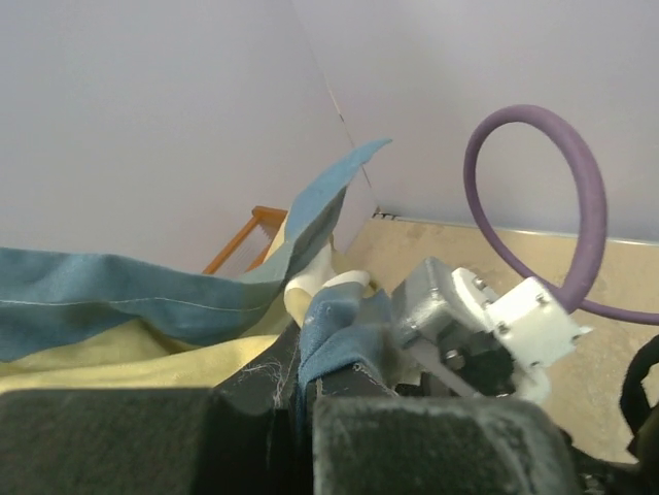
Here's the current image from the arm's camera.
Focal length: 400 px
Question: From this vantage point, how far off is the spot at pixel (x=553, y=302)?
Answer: 11.4 centimetres

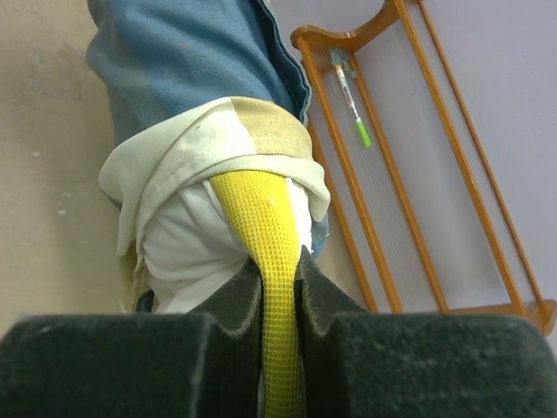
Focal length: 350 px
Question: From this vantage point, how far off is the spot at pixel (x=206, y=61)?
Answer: 15.3 centimetres

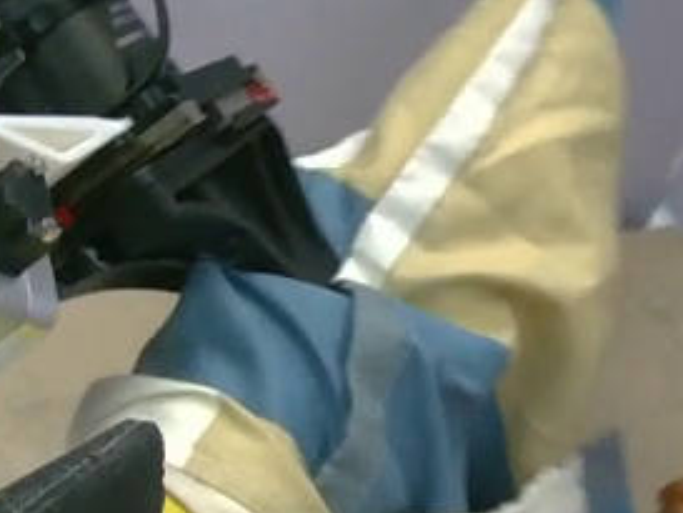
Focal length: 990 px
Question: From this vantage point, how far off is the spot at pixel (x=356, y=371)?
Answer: 33.1 centimetres

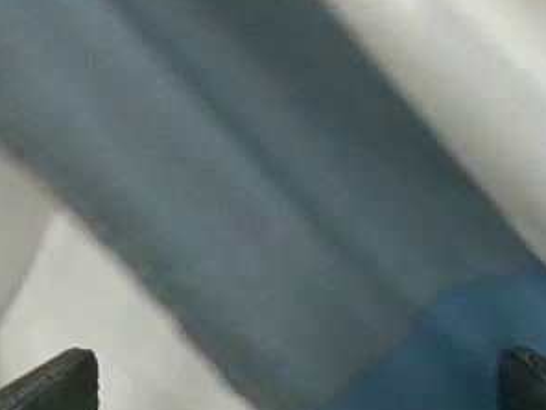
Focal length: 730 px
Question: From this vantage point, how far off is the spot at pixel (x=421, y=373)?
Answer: 14.7 centimetres

